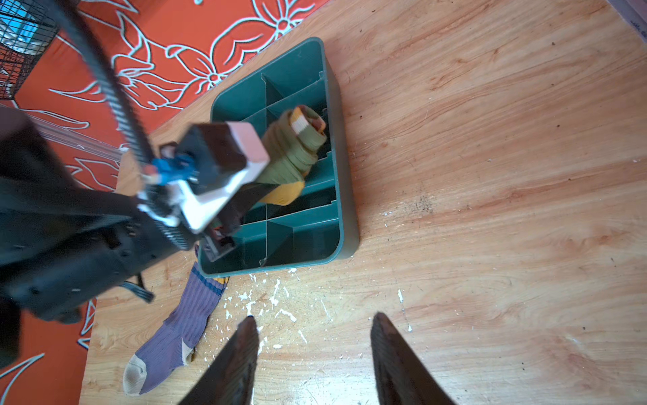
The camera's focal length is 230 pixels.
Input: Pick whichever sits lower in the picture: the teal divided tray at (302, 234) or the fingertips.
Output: the fingertips
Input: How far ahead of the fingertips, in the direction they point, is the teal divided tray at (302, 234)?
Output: 23.2cm
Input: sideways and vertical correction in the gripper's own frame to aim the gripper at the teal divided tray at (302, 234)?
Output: 1.9cm left, 12.4cm down
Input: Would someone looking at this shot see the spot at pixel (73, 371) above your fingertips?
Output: no
